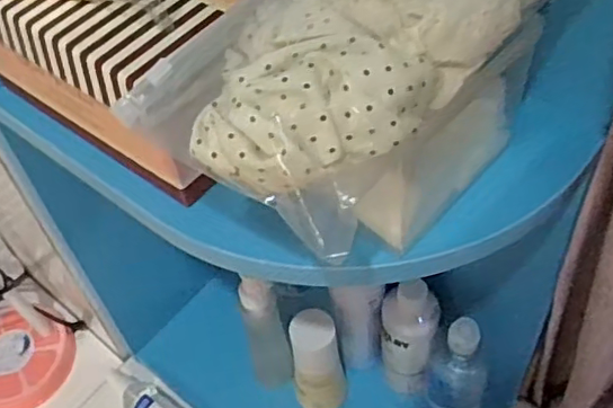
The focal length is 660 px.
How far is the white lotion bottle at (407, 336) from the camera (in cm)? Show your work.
Edge pixels: (410, 280), (410, 393)
Real span ≈ 10.6 cm
Span in pixels = 393 - 280 = 113 px
Depth = focal length * real span / span in pixels = 660 * 10.6 / 113 = 61.9 cm
